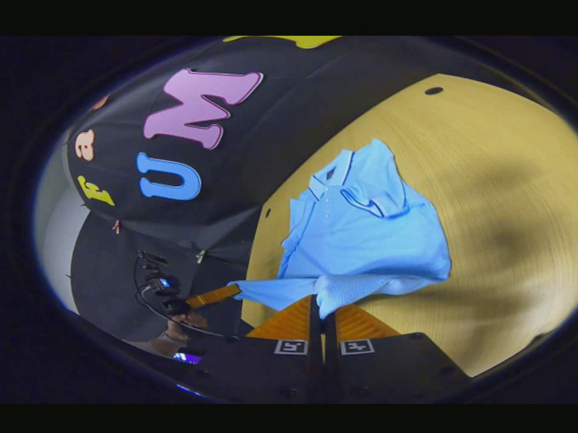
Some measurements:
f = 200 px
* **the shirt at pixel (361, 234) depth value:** 0.304 meters
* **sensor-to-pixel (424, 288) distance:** 0.169 meters
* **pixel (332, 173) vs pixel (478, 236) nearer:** Pixel (478, 236)
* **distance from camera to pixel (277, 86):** 0.405 meters
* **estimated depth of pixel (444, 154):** 0.201 meters
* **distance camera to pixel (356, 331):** 0.081 meters
